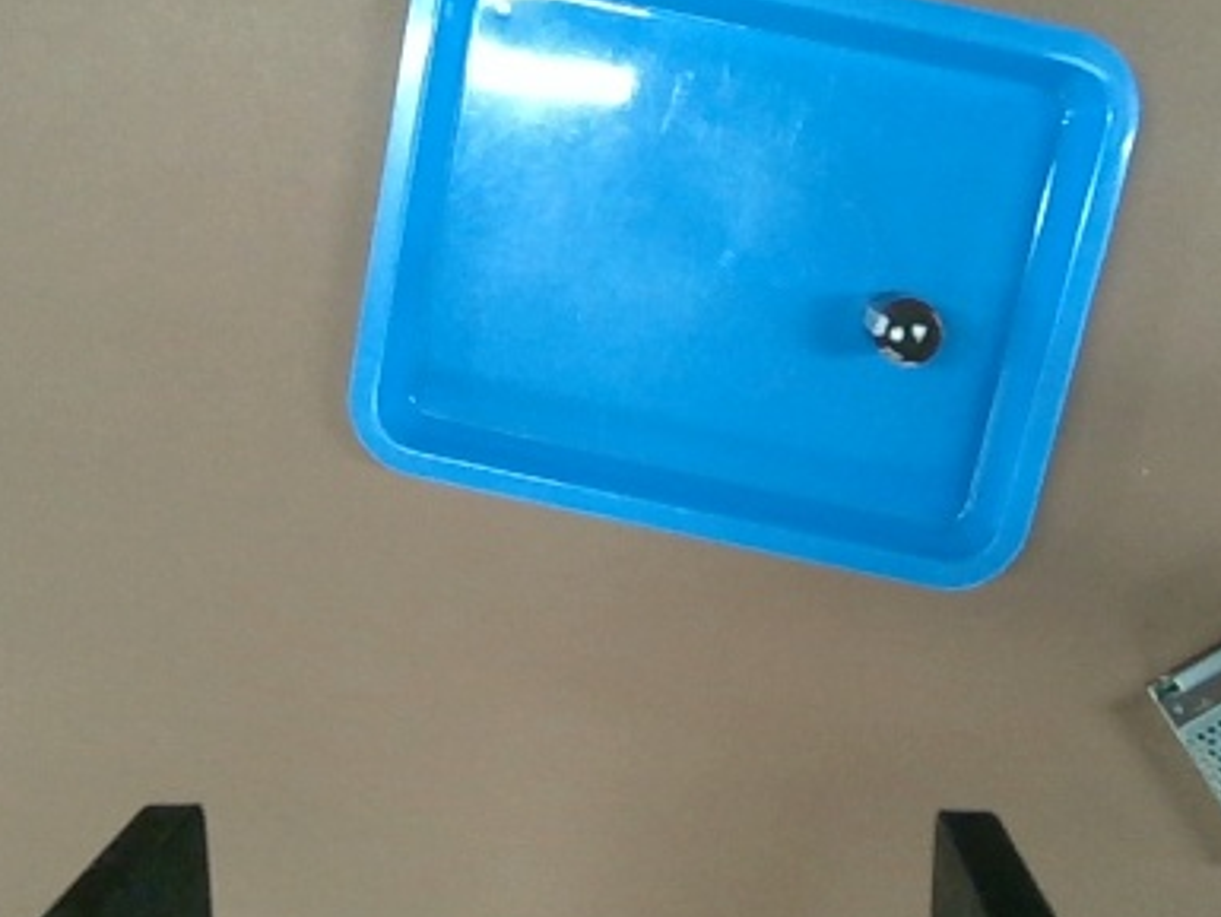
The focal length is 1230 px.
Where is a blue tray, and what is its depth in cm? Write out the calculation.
Position in the image: (670, 163)
Edges: (384, 180), (1083, 324)
Apparent span = sqrt((1083 - 384)**2 + (324 - 180)**2) = 714 px
Physical span ~ 33.3 cm
Depth = focal length * physical span / apparent span = 1230 * 33.3 / 714 = 57.4 cm
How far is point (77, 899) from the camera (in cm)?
12.6
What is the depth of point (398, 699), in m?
0.655
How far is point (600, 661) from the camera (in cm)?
64.4
